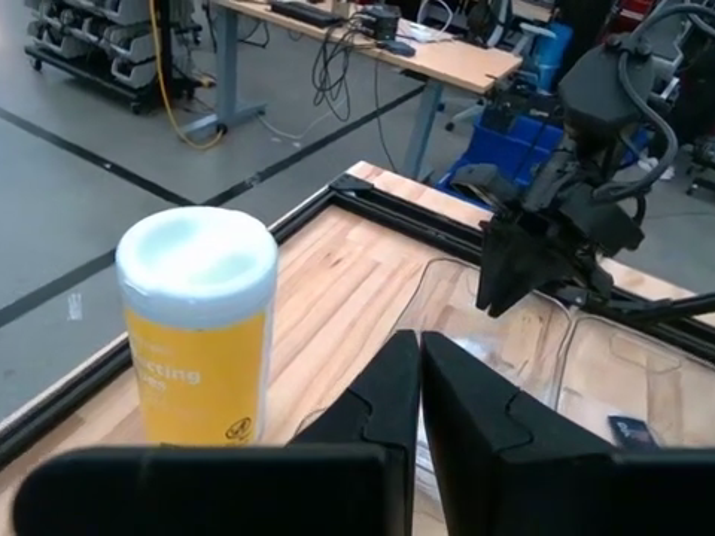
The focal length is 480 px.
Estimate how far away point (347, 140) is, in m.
3.092
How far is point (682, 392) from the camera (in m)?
0.624
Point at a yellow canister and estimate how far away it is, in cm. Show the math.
Position in the image: (198, 253)
Edges: (127, 326), (270, 326)
Size in the image = 270 - 127 = 143 px
Actual size: about 9.4 cm
Distance = focal length * actual size / size in the image = 480 * 9.4 / 143 = 31.6 cm
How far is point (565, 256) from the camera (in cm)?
42.8
